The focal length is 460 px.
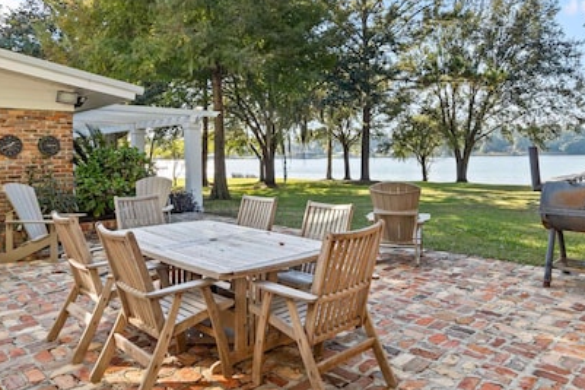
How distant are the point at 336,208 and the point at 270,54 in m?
8.69

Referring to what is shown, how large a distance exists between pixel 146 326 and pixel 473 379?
2.05m

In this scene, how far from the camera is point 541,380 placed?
2929 mm

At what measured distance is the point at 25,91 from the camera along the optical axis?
6.94 meters

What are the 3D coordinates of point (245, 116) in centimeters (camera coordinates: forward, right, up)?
(2012, -208, 352)

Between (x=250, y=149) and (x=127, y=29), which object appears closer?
(x=127, y=29)

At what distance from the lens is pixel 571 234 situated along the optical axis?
26.8 ft

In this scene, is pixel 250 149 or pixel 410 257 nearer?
pixel 410 257

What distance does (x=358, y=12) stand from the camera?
19278 millimetres

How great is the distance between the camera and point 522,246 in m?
6.97

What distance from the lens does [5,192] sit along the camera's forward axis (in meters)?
6.41

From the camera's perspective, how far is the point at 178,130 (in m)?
22.4

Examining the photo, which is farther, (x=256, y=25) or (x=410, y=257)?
(x=256, y=25)

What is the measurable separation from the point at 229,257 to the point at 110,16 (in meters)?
11.7

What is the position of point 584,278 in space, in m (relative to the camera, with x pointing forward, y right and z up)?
(5.19, 3.25, -0.92)

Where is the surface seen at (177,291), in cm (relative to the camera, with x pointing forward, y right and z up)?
(267, -67, -55)

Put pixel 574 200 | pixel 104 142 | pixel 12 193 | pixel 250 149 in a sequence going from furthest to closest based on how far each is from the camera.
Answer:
pixel 250 149, pixel 104 142, pixel 12 193, pixel 574 200

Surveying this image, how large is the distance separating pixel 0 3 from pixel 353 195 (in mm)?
19869

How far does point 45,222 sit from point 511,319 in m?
5.32

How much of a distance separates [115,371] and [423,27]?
19.8m

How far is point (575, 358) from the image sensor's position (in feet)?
10.6

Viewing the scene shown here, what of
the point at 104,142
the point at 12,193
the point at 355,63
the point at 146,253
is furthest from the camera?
the point at 355,63

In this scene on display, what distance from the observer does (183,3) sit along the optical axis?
1109 cm
